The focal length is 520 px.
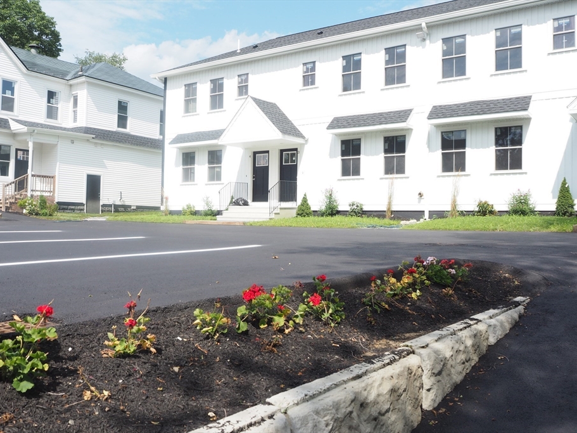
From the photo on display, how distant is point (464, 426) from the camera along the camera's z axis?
3.21 meters

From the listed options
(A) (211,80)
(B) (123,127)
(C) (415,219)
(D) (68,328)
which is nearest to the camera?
(D) (68,328)

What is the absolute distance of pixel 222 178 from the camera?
79.0ft

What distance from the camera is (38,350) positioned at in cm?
246

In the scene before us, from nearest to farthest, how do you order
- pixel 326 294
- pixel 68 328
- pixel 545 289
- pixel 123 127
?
pixel 68 328, pixel 326 294, pixel 545 289, pixel 123 127

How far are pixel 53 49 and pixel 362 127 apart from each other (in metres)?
37.1

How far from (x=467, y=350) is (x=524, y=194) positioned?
1428 cm

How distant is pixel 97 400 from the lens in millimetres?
2294

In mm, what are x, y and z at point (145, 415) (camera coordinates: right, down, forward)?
(-625, 873, 2264)

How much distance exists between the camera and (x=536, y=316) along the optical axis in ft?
15.4

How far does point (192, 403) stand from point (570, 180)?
16560 millimetres

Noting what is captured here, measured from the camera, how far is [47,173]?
27603mm

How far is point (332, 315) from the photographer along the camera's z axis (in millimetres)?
3780

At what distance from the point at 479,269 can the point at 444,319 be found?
6.57 feet

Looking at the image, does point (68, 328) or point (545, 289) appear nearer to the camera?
point (68, 328)

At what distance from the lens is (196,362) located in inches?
111

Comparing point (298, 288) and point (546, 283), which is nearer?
point (298, 288)

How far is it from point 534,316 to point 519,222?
10671mm

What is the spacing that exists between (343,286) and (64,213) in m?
23.6

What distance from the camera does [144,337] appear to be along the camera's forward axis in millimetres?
2823

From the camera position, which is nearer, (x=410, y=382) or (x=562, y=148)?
(x=410, y=382)

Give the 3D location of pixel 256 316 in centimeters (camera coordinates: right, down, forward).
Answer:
(-21, 66, 342)

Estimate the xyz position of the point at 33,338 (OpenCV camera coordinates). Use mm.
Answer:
(-1184, 568, 2400)
